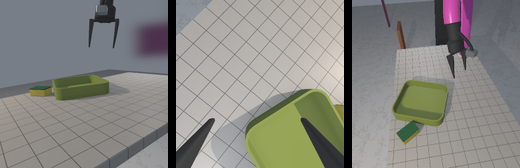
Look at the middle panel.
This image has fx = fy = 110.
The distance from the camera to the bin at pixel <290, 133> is 328 millimetres.
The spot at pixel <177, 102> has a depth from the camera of 293 millimetres.
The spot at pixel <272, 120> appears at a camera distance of 323 millimetres.
